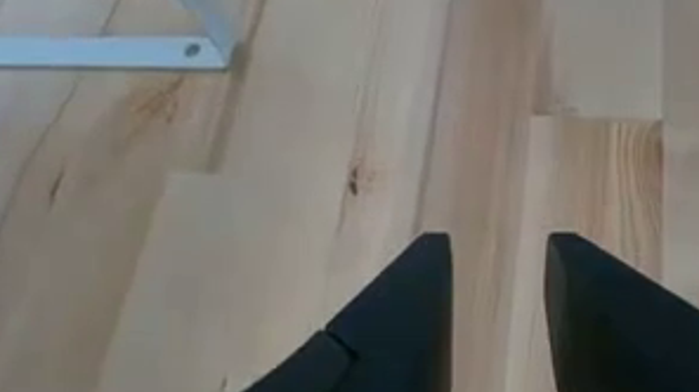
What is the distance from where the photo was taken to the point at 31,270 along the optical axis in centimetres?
28.8

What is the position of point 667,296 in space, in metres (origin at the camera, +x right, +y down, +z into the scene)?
(0.035, 0.011, 0.081)

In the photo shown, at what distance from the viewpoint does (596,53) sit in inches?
10.29

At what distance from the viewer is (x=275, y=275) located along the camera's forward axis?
25.9 cm

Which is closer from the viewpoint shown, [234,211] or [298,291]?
[298,291]

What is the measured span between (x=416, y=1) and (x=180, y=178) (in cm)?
11.2

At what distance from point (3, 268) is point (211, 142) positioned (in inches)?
3.38

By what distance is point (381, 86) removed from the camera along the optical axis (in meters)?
0.281

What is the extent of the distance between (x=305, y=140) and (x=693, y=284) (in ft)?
0.459

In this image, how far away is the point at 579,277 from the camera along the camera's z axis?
0.088m

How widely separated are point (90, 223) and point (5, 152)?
57 millimetres

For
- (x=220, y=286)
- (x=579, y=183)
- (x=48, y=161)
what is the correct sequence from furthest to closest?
(x=48, y=161) → (x=220, y=286) → (x=579, y=183)

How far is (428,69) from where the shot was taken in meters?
0.278

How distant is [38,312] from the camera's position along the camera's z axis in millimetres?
279

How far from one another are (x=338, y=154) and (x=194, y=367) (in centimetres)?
8.4

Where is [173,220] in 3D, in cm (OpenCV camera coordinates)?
(-6.1, 0.8, 28.1)

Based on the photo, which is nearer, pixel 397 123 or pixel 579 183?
pixel 579 183

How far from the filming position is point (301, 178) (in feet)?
0.895

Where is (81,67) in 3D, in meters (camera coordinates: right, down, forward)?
(-0.110, -0.054, 0.327)

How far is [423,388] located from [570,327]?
0.028 metres

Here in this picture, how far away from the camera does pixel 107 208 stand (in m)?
0.291

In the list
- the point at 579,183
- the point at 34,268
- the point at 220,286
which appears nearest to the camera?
the point at 579,183

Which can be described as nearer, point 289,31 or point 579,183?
point 579,183
